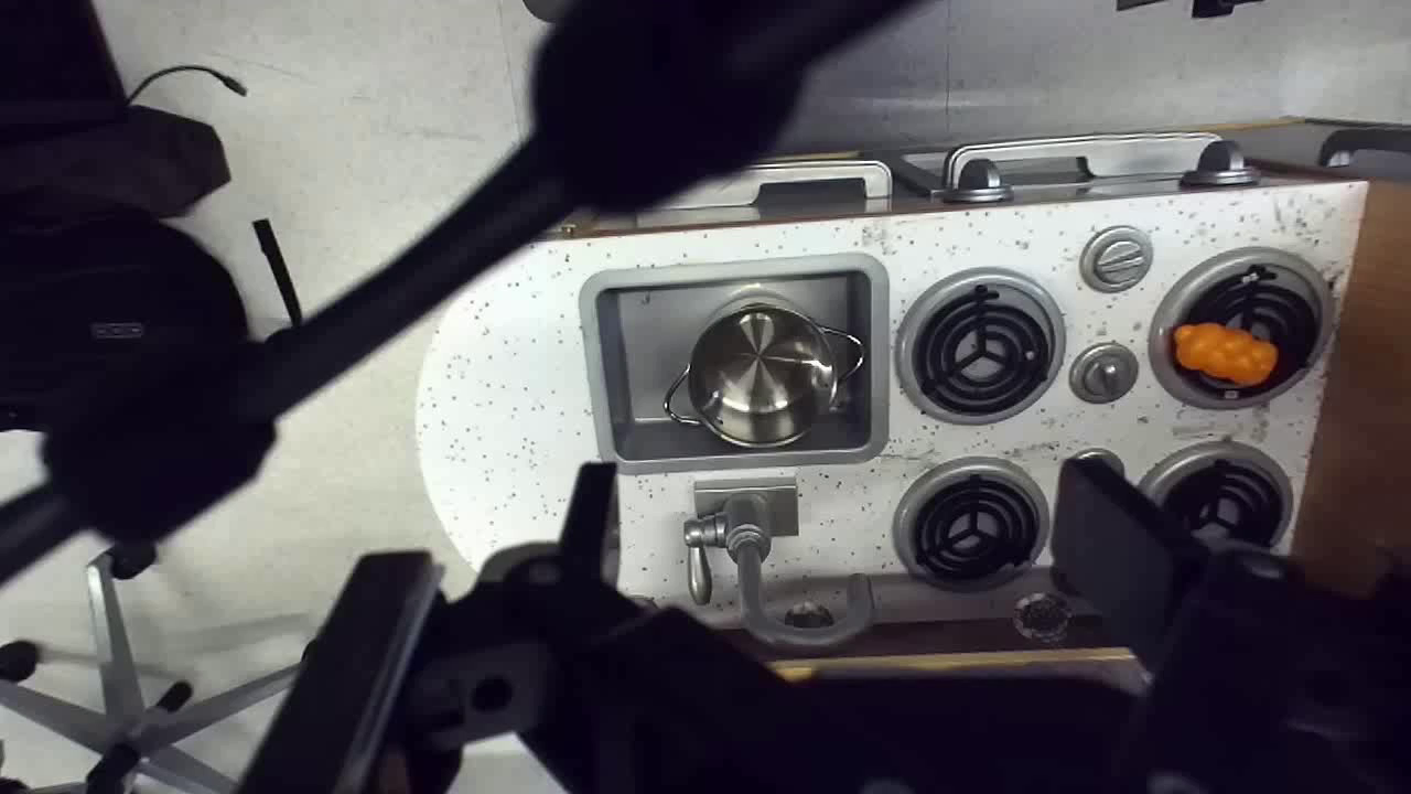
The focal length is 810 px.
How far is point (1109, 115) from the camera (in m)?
1.231
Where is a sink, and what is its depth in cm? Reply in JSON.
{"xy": [650, 330], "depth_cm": 72.9}
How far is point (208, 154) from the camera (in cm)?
127.5
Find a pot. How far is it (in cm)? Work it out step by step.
Location: (762, 376)
Edges: (731, 444), (790, 309)
Size in pixels = sqrt((790 - 731)^2 + (444 - 309)^2) = 147 px
Physical size: about 13.1 cm
Distance = focal length * physical size / size in pixels = 810 * 13.1 / 147 = 72.2 cm
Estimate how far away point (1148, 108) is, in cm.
122.5
